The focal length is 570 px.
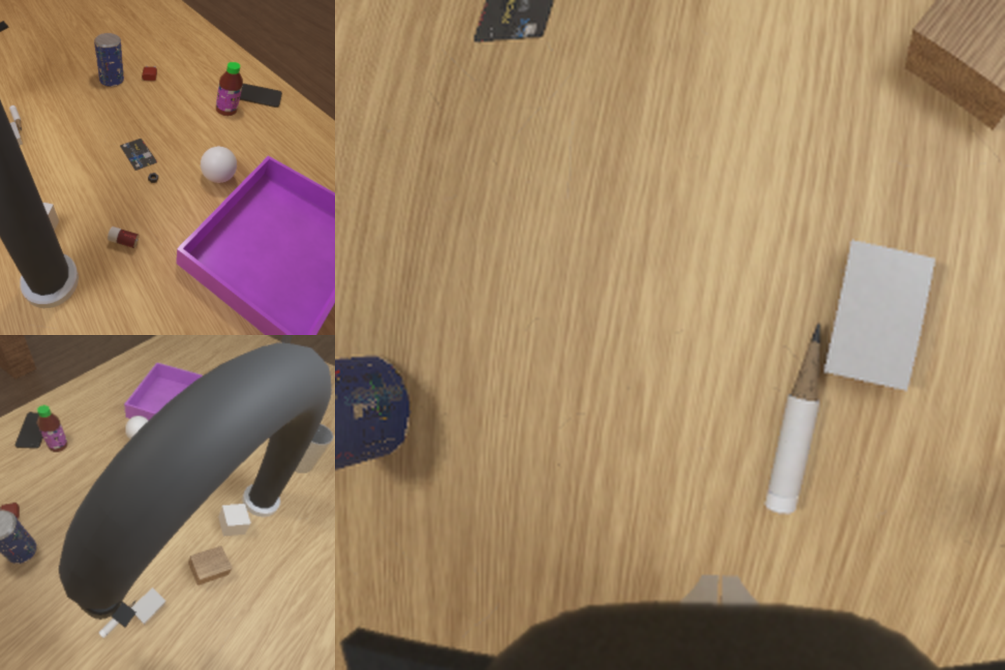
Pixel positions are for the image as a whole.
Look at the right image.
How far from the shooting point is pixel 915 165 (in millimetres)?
246

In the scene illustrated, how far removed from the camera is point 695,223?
279 mm

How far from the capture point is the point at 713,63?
274 mm

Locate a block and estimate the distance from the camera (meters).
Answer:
(880, 313), 0.234 meters

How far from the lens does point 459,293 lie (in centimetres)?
32.2

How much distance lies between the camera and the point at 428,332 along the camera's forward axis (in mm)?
330

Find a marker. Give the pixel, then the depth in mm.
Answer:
(795, 434), 251 mm

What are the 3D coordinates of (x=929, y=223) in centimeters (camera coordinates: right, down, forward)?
(12.2, -5.4, 24.5)

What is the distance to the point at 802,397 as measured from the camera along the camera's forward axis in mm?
251

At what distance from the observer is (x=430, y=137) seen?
0.329m

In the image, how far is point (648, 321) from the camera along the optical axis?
0.287 metres
